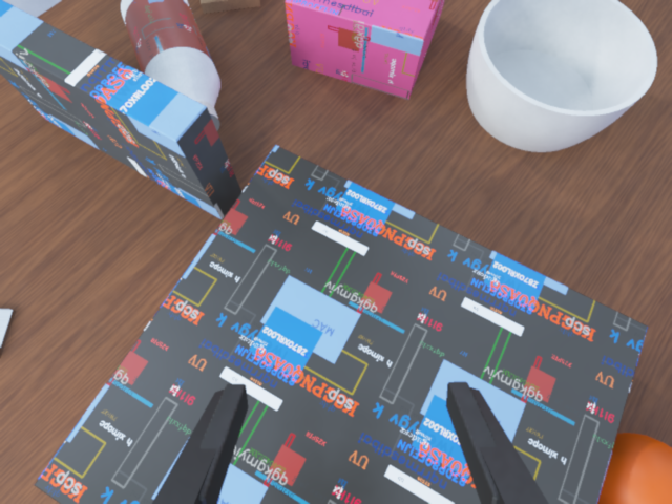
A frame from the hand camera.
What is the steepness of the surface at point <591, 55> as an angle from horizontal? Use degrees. 76
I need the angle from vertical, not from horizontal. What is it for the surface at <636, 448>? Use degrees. 36
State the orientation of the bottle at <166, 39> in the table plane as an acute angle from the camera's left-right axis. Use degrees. 67
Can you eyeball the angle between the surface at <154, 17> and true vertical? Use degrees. 87
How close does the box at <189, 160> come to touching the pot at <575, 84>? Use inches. 8
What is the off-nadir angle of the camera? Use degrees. 20
